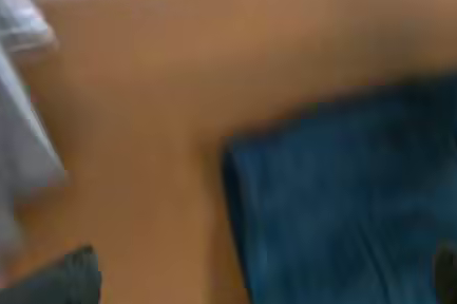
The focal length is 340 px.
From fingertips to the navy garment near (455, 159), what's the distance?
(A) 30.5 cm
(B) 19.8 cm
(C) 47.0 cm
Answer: (A) 30.5 cm
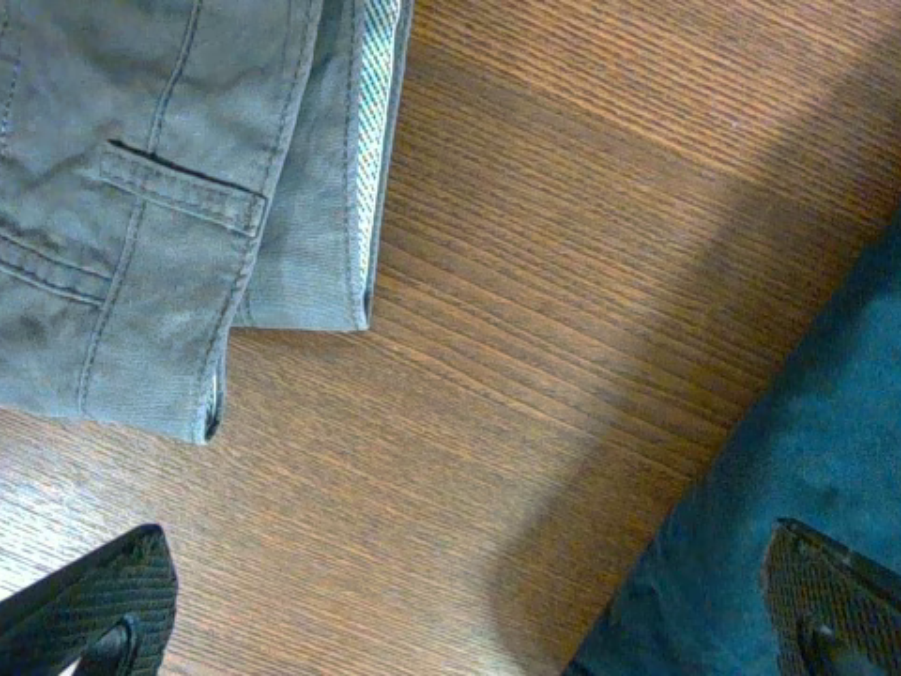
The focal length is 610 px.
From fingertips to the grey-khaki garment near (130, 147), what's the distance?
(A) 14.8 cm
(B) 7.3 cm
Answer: (A) 14.8 cm
